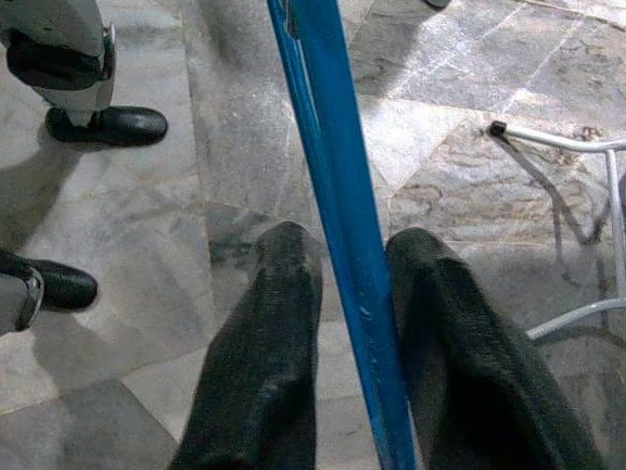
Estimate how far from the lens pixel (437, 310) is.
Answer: Approximately 6.8 cm.
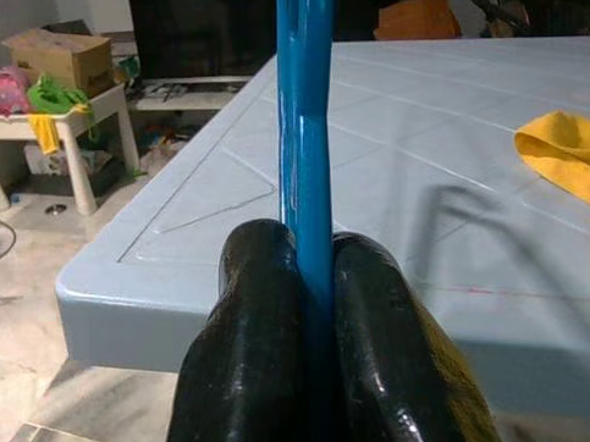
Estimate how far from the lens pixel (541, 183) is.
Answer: Approximately 33.3 cm.
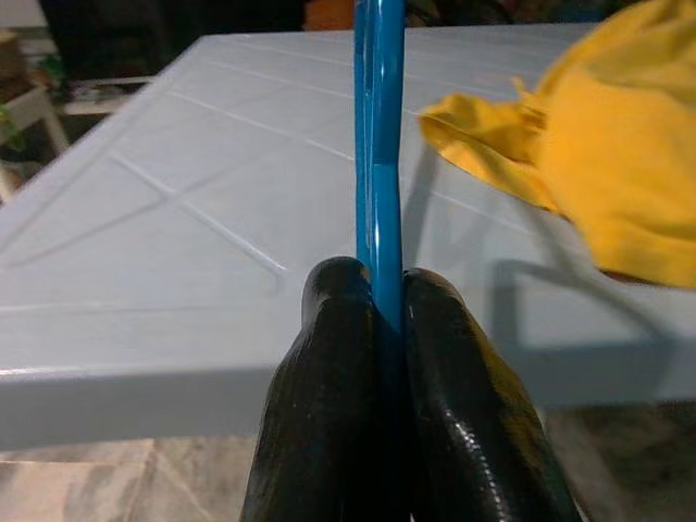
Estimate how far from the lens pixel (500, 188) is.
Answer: Approximately 26.3 cm.
